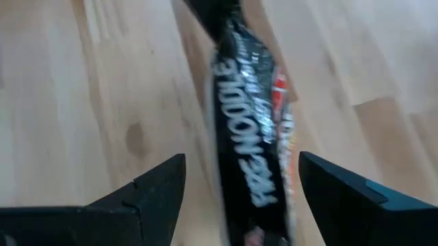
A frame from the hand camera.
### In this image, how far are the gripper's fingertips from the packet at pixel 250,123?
Something like 2.8 cm.

